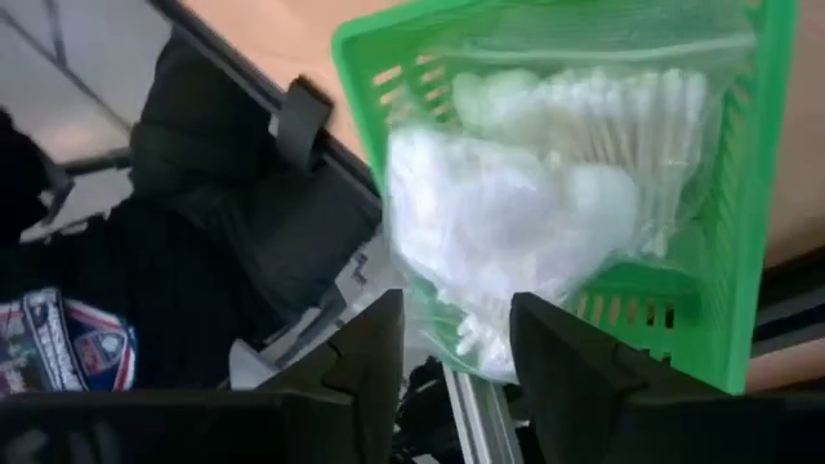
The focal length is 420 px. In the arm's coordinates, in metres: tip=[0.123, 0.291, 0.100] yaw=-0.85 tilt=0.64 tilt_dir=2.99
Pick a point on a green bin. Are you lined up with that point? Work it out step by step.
Green bin: at (747, 258)
Going straight down, the gripper lands at: (511, 214)
Gap right in the picture ~ 0.065 m
Gap up in the picture ~ 0.006 m, after correcting for the viewing angle (in raw pixels, the point is below the landing spot)
Picture right, in the arm's axes = (cos(yaw), sin(yaw)) = (cos(-0.85), sin(-0.85)) = (0.660, -0.751)
Picture up, in the arm's axes = (-sin(yaw), cos(yaw)) = (0.751, 0.660)
Move = gap right * picture right + gap up * picture up = 0.065 * (0.660, -0.751) + 0.006 * (0.751, 0.660) = (0.047, -0.045) m
Target = tip + move = (0.123, 0.291) + (0.047, -0.045) = (0.170, 0.246) m
Length of the move = sqrt(0.047**2 + (-0.045)**2) = 0.065 m
Lined up (within 0.02 m)? 0.065 >= 0.02, so no
